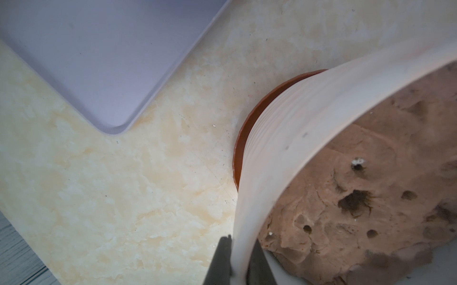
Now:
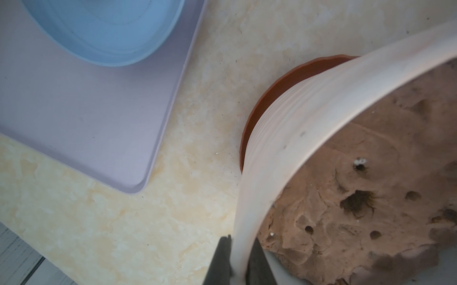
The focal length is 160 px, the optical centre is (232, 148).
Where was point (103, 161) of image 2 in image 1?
[84, 86]
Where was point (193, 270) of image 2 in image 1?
[146, 236]
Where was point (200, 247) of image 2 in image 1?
[162, 215]
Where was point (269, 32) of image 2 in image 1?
[307, 25]
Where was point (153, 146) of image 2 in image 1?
[149, 92]
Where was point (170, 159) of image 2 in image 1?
[162, 112]
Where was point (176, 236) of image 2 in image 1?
[141, 196]
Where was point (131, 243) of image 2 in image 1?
[86, 187]
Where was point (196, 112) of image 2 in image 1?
[208, 75]
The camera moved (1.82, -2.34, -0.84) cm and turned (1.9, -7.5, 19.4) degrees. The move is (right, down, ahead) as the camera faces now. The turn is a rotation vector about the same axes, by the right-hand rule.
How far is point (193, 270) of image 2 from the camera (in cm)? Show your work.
In image 1: (146, 236)
Lens distortion: small, but non-square pixels can throw off triangulation
Estimated depth ≈ 30.7 cm
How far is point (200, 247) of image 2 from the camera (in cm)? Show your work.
In image 1: (162, 215)
Lens distortion: small, but non-square pixels can throw off triangulation
Estimated depth ≈ 28.7 cm
